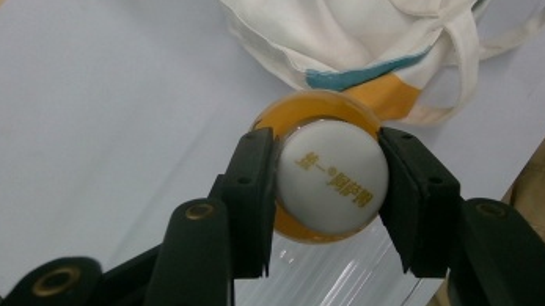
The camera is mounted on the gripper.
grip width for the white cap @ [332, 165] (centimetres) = 3
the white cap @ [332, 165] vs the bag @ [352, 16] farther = bag
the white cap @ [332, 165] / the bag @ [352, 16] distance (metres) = 0.27
